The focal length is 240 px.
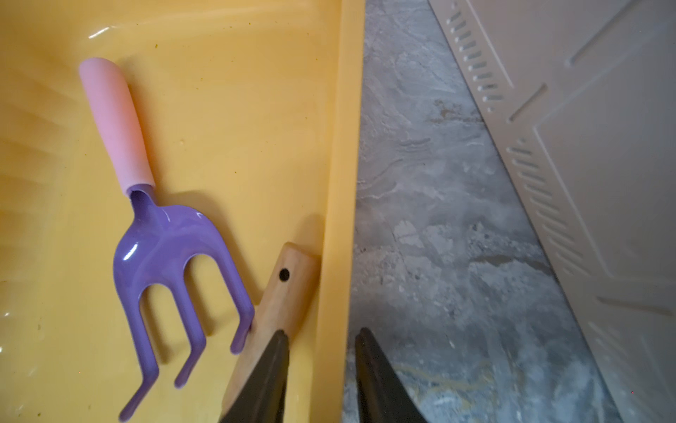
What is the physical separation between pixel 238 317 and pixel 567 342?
6.49 inches

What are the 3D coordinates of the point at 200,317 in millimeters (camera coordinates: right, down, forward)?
(-72, 59, 138)

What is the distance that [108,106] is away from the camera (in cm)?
15.3

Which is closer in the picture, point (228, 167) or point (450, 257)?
point (450, 257)

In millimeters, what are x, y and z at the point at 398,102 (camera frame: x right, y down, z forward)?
(46, -61, 145)

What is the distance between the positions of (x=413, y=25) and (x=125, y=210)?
22.2 cm

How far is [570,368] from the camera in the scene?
10.8 centimetres

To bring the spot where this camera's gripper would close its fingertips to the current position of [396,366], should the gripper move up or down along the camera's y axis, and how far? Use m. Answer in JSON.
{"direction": "down", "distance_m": 0.025}

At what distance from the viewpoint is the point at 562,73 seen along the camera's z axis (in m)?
0.085

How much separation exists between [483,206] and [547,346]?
0.218 ft

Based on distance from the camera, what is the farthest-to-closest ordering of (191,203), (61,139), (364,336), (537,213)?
(61,139), (191,203), (537,213), (364,336)

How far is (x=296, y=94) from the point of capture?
0.153 m

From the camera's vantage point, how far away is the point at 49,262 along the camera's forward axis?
6.28 inches

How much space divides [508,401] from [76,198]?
282mm

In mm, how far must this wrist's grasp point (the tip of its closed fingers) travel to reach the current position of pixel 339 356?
29

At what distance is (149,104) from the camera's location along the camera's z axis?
0.169 m

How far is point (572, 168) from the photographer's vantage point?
0.300ft

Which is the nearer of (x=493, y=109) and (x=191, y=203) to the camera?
(x=493, y=109)

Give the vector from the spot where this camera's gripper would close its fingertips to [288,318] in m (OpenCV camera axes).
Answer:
(-0.018, -0.001, 0.020)

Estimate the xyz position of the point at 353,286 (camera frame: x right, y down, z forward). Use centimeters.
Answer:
(1.6, 4.1, 13.2)

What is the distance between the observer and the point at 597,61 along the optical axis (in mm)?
74

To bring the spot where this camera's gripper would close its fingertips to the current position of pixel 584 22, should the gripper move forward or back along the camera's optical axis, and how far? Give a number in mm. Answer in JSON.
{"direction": "back", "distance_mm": 20}

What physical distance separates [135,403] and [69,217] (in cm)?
12.4

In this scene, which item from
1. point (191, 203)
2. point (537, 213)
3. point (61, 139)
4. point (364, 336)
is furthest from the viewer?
point (61, 139)

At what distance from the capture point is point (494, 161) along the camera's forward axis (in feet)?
0.425

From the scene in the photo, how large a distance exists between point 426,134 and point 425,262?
2.73 inches

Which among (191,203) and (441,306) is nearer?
(441,306)
